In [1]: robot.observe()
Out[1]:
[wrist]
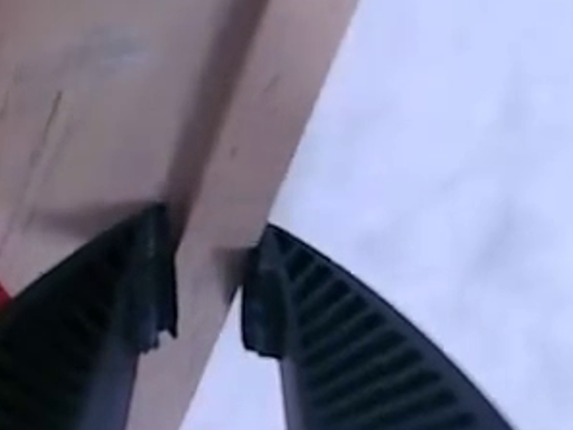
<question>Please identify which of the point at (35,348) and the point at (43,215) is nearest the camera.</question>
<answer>the point at (35,348)</answer>
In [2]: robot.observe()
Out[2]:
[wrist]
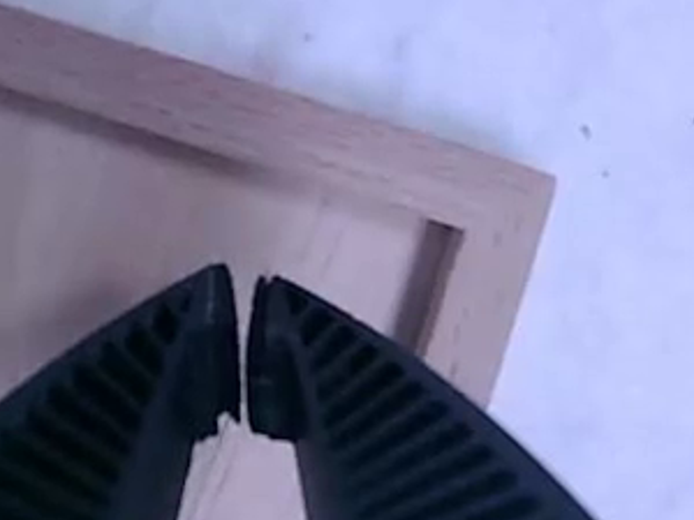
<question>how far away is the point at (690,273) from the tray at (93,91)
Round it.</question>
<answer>8 cm</answer>
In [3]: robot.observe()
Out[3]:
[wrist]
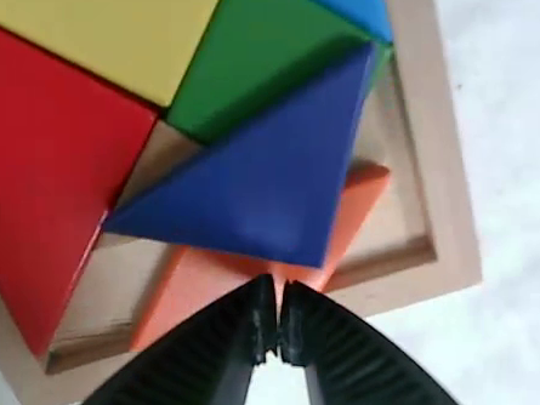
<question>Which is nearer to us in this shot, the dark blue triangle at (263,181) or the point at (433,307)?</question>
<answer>the dark blue triangle at (263,181)</answer>
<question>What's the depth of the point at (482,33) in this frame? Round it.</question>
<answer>12 cm</answer>
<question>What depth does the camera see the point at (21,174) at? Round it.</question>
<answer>12 cm</answer>
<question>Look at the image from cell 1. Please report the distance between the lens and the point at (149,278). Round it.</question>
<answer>12 cm</answer>
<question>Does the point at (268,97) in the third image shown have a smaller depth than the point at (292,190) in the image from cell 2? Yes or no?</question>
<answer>yes</answer>
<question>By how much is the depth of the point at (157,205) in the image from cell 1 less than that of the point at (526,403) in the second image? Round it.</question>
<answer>2 cm</answer>
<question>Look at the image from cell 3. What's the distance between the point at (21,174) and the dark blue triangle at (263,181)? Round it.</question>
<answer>5 cm</answer>
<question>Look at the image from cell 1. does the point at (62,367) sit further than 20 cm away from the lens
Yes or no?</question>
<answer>no</answer>
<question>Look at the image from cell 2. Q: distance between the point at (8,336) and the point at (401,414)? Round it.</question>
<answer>6 cm</answer>
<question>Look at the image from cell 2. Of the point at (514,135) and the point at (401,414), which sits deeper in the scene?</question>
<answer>the point at (514,135)</answer>
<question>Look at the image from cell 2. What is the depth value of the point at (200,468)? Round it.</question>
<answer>14 cm</answer>
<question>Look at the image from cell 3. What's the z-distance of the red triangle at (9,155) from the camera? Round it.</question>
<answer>12 cm</answer>
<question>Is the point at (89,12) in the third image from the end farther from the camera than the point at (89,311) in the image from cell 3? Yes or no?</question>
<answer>no</answer>
